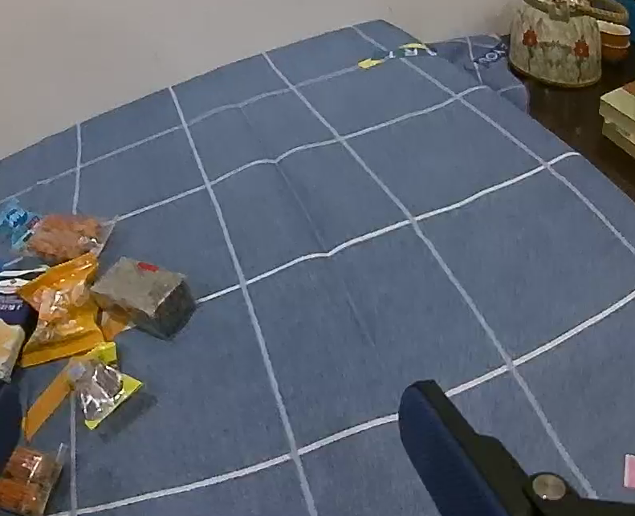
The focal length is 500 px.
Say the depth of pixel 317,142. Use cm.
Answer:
approx. 42.8 centimetres
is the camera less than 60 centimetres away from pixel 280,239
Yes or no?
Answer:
yes
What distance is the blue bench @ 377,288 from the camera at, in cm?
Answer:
approx. 30.4 centimetres
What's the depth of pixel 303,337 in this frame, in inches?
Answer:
approx. 11.3 inches
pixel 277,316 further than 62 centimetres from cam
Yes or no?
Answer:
no
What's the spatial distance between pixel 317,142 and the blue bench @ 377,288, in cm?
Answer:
approx. 17.6 centimetres
